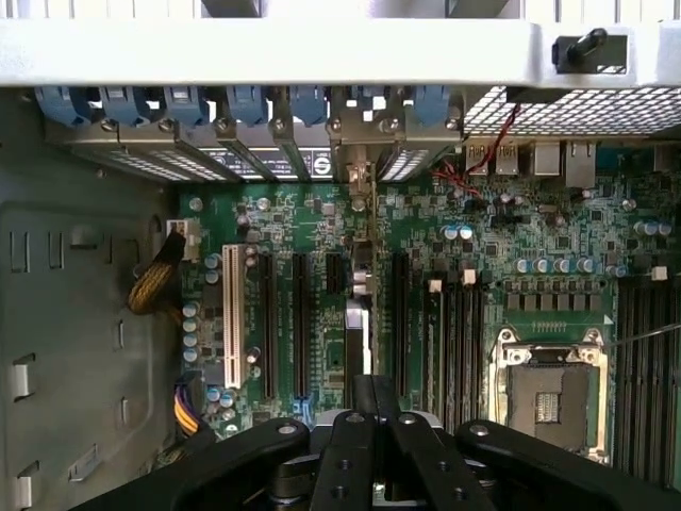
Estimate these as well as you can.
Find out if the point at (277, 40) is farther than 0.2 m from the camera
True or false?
false
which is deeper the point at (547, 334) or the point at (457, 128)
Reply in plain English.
Of the point at (547, 334) and the point at (457, 128), the one farther from the camera is the point at (547, 334).
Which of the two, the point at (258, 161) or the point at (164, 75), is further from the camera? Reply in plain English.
Between the point at (258, 161) and the point at (164, 75), the object deeper in the scene is the point at (258, 161).
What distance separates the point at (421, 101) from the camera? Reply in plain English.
The point at (421, 101) sits 0.136 m from the camera.
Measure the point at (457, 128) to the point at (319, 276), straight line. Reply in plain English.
In the real scene, the point at (457, 128) and the point at (319, 276) are separated by 0.136 m, point to point.
